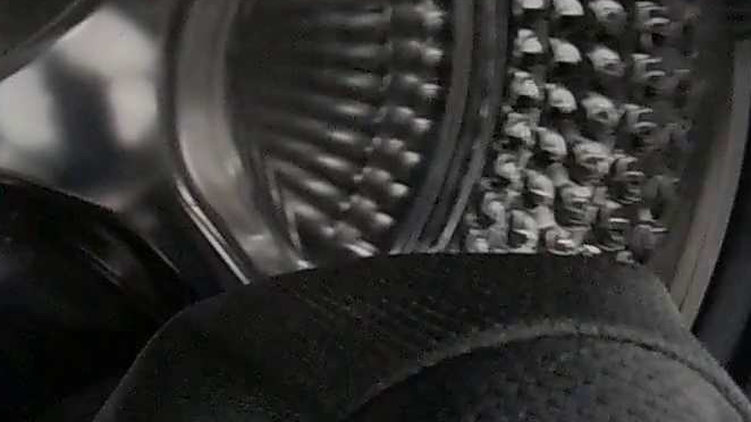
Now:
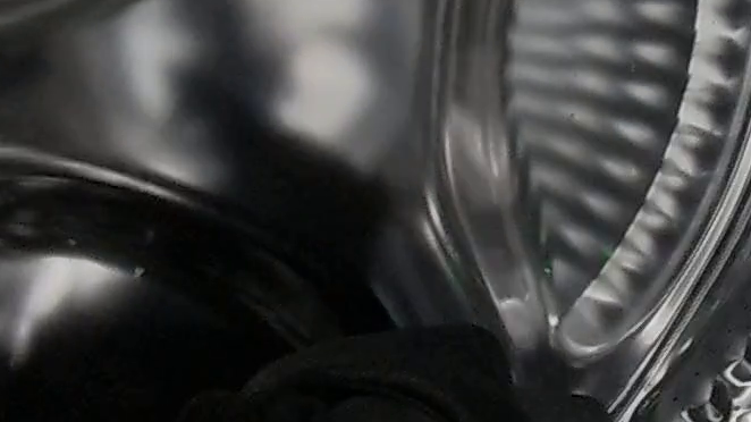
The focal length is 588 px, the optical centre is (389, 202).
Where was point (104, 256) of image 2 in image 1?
out of view
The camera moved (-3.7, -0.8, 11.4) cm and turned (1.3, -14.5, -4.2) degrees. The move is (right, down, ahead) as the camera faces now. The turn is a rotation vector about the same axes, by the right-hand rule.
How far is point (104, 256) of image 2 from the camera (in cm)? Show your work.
Same point in image 1: out of view, so can't triangulate
Depth: about 17.4 cm
